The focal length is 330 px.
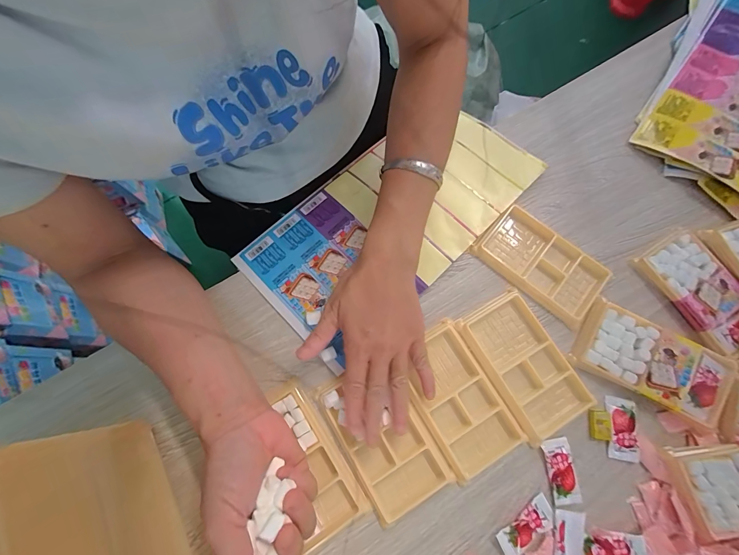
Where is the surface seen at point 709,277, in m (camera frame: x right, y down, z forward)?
(0.372, 0.000, 0.362)

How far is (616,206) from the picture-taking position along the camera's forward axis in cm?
38.8

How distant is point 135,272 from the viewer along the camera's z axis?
306 millimetres

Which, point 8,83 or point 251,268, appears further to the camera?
point 251,268

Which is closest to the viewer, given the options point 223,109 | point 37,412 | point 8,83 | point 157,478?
point 8,83

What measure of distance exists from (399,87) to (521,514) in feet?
1.342

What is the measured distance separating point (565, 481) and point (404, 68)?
1.343 feet

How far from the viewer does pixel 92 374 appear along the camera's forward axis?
1.157 feet

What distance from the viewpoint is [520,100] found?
33.39 inches

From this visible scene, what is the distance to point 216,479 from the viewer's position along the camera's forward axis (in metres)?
0.222

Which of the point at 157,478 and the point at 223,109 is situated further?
the point at 157,478

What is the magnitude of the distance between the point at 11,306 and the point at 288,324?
2.161ft

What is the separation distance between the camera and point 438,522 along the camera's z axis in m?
0.310

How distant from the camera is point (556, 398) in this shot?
1.101 feet

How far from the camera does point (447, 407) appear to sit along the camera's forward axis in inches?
13.03

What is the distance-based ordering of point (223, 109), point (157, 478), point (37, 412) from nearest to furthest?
point (223, 109), point (157, 478), point (37, 412)

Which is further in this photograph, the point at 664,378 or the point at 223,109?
the point at 664,378

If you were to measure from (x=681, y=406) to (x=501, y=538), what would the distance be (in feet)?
0.704

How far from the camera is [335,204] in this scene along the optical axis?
384 mm

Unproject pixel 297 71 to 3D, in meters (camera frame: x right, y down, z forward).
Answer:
(-0.054, -0.154, 0.248)

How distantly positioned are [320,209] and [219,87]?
16.0 centimetres

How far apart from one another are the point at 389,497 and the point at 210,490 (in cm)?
16.4

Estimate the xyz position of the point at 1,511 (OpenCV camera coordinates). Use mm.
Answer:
(-196, 124, 176)
